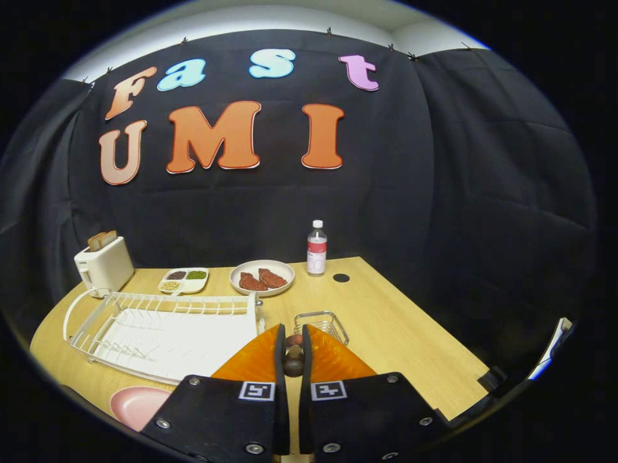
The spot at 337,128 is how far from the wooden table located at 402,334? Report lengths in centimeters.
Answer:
75.1 centimeters
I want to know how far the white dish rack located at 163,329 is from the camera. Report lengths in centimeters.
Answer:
31.6 centimeters
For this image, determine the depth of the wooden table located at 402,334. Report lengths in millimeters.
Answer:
359 millimeters
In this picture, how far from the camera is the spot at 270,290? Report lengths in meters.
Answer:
0.498 meters
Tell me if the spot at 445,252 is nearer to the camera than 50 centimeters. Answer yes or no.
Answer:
no
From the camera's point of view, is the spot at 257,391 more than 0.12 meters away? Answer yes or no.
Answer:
no
